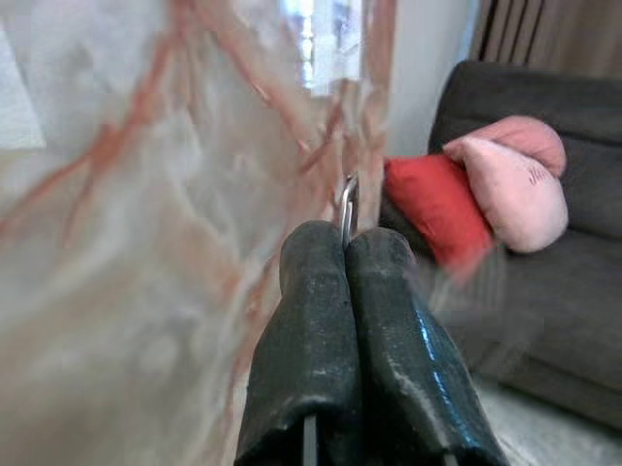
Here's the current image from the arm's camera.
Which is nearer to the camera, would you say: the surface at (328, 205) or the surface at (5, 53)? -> the surface at (5, 53)
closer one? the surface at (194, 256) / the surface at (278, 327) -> the surface at (278, 327)
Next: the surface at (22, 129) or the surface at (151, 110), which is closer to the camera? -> the surface at (22, 129)
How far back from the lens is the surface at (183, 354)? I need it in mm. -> about 223 mm
